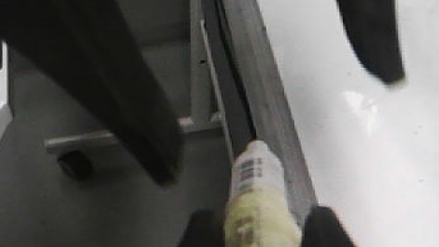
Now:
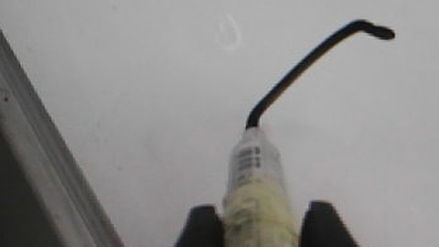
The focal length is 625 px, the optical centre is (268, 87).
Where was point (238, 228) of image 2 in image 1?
on the gripper
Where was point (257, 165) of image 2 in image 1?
moved
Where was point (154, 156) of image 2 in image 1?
out of view
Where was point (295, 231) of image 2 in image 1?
on the gripper
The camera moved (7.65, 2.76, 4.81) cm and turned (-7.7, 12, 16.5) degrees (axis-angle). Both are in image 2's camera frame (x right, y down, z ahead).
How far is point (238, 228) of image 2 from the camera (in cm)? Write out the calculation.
Match in image 1: it moves with the camera, so can't triangulate
Estimated depth ≈ 10.3 cm
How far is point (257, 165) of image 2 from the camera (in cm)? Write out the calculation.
Match in image 1: it moved, so can't triangulate
Estimated depth ≈ 12.5 cm
